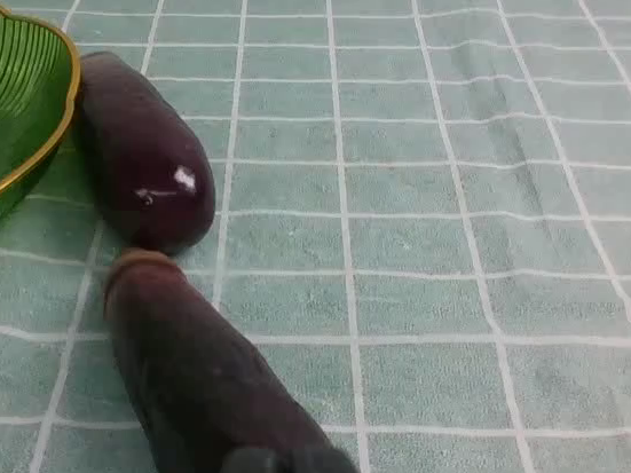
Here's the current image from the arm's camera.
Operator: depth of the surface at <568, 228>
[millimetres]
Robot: Roughly 414 mm.
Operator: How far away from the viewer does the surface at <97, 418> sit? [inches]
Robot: Roughly 12.5 in from the viewpoint.
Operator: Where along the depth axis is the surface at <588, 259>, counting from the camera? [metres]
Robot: 0.397 m, roughly.
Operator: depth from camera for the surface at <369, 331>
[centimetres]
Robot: Maybe 35.6 cm.
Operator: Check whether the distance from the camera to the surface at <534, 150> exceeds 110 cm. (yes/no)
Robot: No.
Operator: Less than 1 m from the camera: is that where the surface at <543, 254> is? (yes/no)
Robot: Yes.
